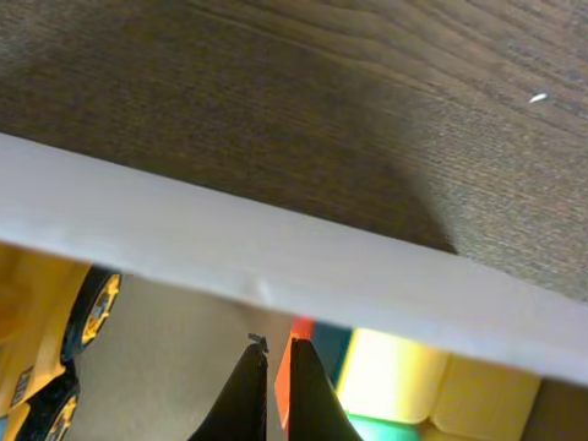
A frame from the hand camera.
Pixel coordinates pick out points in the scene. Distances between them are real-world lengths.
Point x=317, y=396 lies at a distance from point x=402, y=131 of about 10.0 cm.
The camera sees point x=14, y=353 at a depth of 8.4 cm.
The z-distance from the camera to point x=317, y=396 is 6.7 cm.
